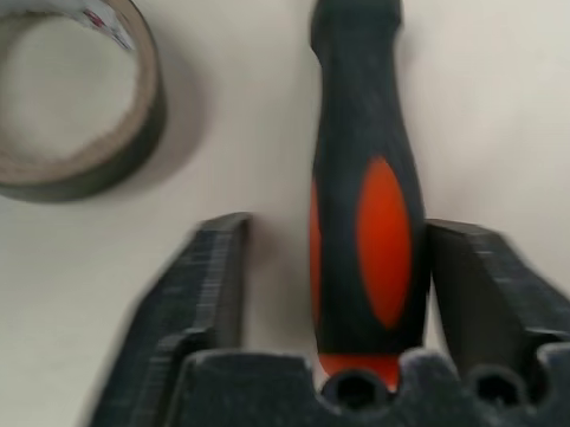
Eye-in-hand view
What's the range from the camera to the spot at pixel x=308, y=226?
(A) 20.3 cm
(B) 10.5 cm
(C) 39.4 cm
(B)
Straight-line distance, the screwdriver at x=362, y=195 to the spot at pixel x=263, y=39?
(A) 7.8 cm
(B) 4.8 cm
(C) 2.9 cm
(B)
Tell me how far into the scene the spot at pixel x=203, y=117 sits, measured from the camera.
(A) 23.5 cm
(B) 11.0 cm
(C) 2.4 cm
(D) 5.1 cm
(B)
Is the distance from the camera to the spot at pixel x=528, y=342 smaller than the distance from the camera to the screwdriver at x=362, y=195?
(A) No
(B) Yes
(B)
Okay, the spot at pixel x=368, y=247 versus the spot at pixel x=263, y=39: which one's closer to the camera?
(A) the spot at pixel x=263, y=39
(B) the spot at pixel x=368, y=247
(B)
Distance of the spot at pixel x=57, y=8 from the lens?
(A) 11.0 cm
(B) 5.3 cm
(A)
